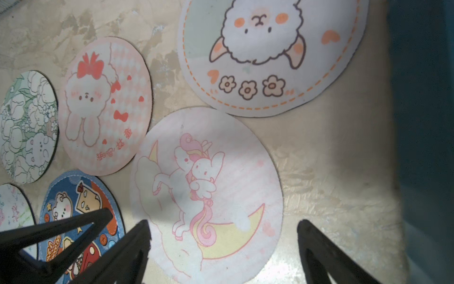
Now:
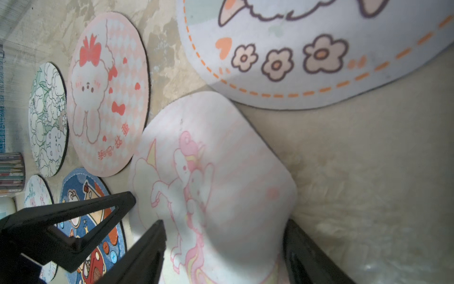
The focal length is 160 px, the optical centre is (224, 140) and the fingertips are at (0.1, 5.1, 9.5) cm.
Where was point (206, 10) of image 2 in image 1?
[200, 50]
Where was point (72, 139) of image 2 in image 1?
[63, 143]
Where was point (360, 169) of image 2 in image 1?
[294, 150]
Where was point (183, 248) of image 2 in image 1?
[187, 218]
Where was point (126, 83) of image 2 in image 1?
[130, 96]
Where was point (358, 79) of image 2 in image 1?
[290, 101]
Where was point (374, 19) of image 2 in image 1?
[296, 70]
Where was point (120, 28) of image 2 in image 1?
[124, 51]
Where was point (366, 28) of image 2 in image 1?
[293, 74]
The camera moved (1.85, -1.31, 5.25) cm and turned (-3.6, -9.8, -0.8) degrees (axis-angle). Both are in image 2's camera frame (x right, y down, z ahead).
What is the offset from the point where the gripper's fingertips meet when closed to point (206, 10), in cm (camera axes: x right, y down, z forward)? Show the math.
In image 1: (200, 50)
Lens distortion: small
With the camera's turn undone = (200, 50) rotated by (3.6, 9.8, 0.8) degrees = (229, 37)
Parallax in y = 37 - 10 = 27 px
Pixels from centre = 37 - 140 = -103 px
Depth = (focal length × move down - pixels from centre × move ahead) / parallax = (160 × (-1.31) - (-103) × 5.25) / 27 = (-209.6 - (-540.75)) / 27 = 331.15 / 27 = 12.3 cm
Right of the camera ≈ -1.4 cm
Down from the camera ≈ -9.3 cm
Offset = (right, down, depth) - fingertips = (-1.4, -9.3, 12.3) - (0.1, 5.1, 9.5) = (-1.5, -14.4, 2.8) cm
Is that point where the fingertips would close? no
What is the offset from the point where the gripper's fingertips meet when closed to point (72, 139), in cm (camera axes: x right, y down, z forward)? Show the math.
In image 1: (63, 143)
Lens distortion: small
With the camera's turn undone = (63, 143) rotated by (3.6, 9.8, 0.8) degrees = (110, 131)
Parallax in x = 110 - 72 = 38 px
Pixels from centre = 110 - 224 = -114 px
Depth = (focal length × move right - pixels from centre × move ahead) / parallax = (160 × 1.85 - (-114) × 5.25) / 38 = (296 - (-598.5)) / 38 = 894.5 / 38 = 23.5 cm
Right of the camera ≈ -22.5 cm
Down from the camera ≈ -0.2 cm
Offset = (right, down, depth) - fingertips = (-22.5, -0.2, 23.5) - (0.1, 5.1, 9.5) = (-22.6, -5.3, 14.0) cm
Is that point where the fingertips would close? no
